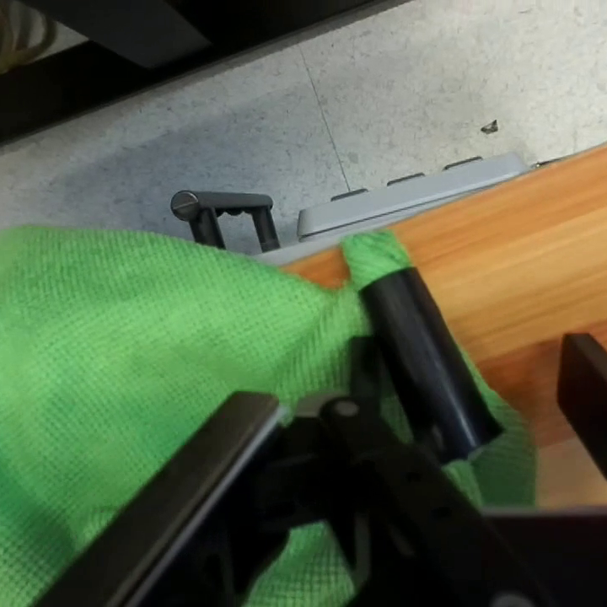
Give an estimate of the overall length of the black sleeve.
a) 191 mm
b) 102 mm
c) 54 mm
c)
The black sleeve — how wide is it in reality?
a) 9 mm
b) 45 mm
c) 21 mm
d) 4 mm
c)
How far does the camera sit from the black sleeve?
a) 168 mm
b) 96 mm
a)
